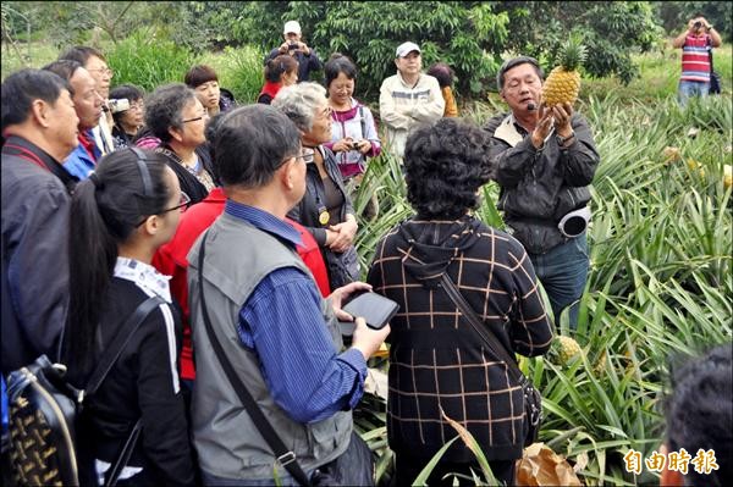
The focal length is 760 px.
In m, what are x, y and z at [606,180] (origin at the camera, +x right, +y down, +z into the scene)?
(1.78, -0.47, 5.62)

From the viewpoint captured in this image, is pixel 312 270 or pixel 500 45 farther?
pixel 500 45

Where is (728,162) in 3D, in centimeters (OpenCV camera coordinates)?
(295, -66, 617)

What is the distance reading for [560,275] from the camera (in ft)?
12.2

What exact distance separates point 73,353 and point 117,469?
1.09ft

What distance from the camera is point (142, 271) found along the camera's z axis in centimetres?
205

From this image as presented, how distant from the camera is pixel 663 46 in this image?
52.7 feet

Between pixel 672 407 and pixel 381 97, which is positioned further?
pixel 381 97

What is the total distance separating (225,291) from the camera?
1963 millimetres

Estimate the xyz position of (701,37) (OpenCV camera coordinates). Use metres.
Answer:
(4.49, -2.77, 10.14)

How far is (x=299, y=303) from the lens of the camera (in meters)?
1.92

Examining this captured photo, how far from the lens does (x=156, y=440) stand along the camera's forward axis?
6.50ft

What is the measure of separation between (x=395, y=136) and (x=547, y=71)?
5139 mm

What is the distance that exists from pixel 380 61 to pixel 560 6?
3483 millimetres

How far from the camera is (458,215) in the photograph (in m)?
2.38

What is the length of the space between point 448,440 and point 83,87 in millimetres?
1942

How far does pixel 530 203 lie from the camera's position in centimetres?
355

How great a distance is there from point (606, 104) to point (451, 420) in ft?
22.2

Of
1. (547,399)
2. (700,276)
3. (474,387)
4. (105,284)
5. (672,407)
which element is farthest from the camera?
(700,276)

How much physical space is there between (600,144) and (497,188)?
126cm

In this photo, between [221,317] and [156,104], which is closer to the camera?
[221,317]

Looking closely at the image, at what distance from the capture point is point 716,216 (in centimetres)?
512

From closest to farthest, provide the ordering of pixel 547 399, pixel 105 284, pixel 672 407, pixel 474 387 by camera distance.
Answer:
pixel 672 407 < pixel 105 284 < pixel 474 387 < pixel 547 399
